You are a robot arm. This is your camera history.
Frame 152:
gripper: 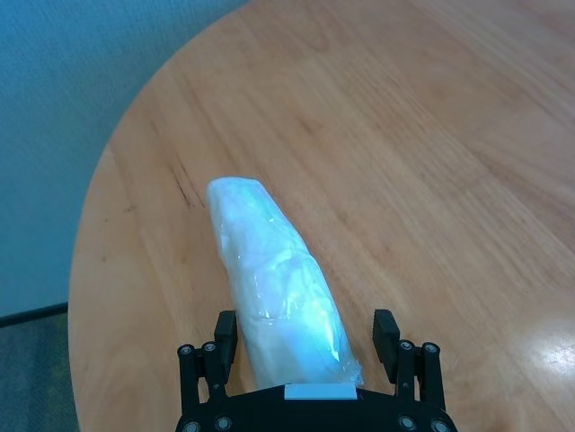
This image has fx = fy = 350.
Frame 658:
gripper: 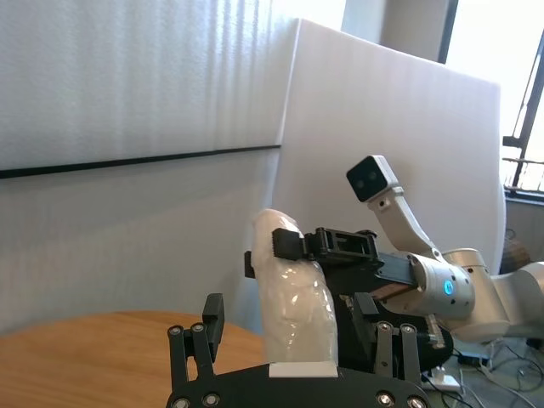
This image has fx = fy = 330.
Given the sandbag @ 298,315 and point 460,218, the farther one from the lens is point 460,218.
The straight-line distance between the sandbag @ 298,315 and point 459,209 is 1.168 m.
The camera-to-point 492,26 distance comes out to 2.394 m.
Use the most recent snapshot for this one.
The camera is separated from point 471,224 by 1.145 m.
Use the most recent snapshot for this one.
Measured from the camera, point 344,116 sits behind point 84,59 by 0.684 m.
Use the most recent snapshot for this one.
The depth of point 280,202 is 1.331 m.
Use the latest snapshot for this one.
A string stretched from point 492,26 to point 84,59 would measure 2.888 m.
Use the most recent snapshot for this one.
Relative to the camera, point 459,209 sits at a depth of 1.148 m.
